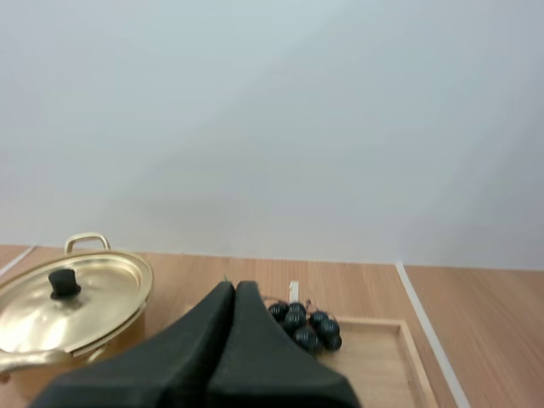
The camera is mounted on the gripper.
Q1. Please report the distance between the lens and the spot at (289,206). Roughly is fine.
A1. Approximately 50 cm

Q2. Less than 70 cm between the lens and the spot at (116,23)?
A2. Yes

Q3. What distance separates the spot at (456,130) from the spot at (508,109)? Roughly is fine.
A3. Approximately 6 cm

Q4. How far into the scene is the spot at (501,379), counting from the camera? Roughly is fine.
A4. Approximately 33 cm

